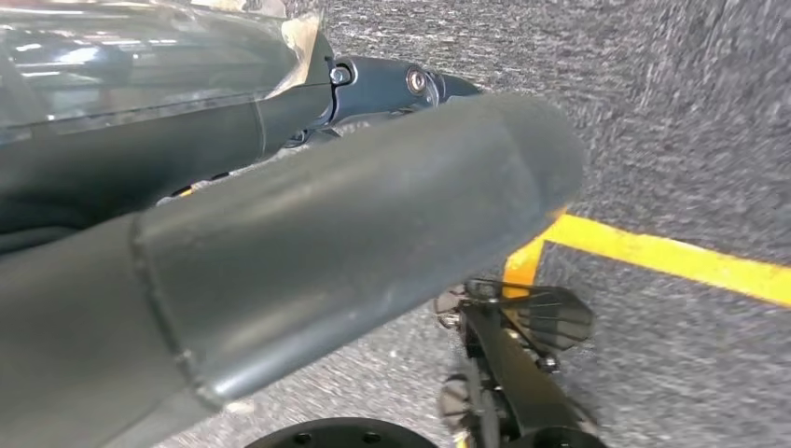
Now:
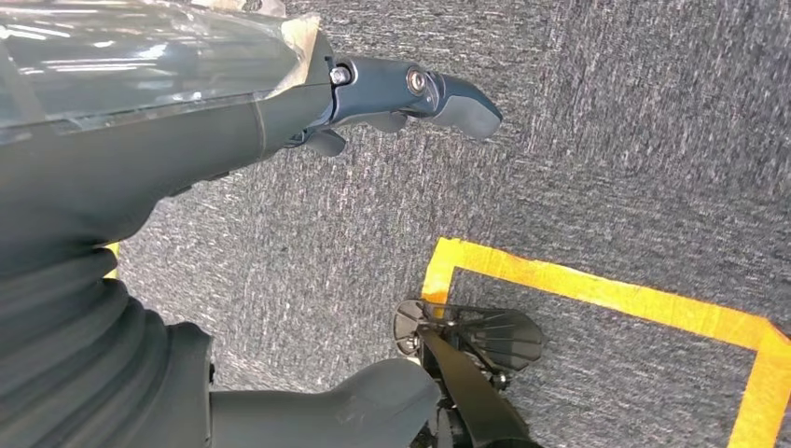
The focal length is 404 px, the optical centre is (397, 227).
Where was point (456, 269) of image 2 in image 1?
[547, 243]
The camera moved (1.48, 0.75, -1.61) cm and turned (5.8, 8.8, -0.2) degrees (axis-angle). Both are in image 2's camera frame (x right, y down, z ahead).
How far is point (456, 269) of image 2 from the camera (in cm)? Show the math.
In image 1: (547, 243)
Lens distortion: small
Without the rotation = (547, 243) rotated by (-5.8, -8.8, 0.2) degrees = (481, 283)
Parallax in x = 481 − 456 = 25 px
Pixels from centre = 481 − 397 = 84 px
Depth = (focal length × move right − pixels from centre × move ahead) / parallax = (404 × 1.48 − 84 × (-1.61)) / 25 = (597.92 − (-135.24)) / 25 = 733.16 / 25 = 29.3 cm
